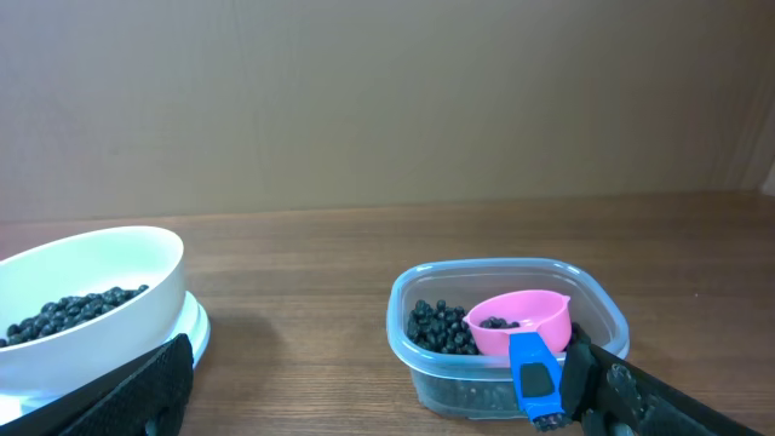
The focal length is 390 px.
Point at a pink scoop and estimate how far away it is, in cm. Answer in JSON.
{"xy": [534, 308], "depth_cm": 32.0}
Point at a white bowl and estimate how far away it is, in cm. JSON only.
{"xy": [127, 258], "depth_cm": 37.9}
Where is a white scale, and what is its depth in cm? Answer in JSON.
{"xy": [191, 320], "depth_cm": 34.5}
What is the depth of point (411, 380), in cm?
31.8
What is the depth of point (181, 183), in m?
0.64
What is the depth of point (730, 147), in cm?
57.8
